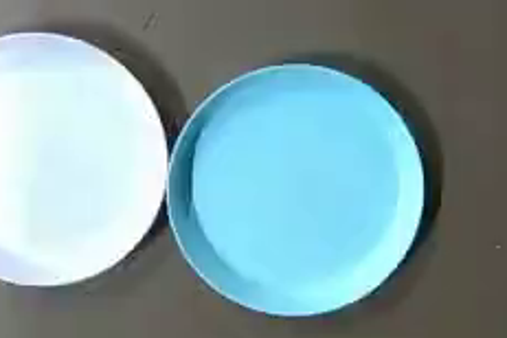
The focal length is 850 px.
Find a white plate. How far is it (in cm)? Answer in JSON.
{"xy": [40, 154], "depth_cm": 61.7}
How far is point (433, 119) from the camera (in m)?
0.617
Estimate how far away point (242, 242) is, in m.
0.626
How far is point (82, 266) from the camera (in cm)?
62.0
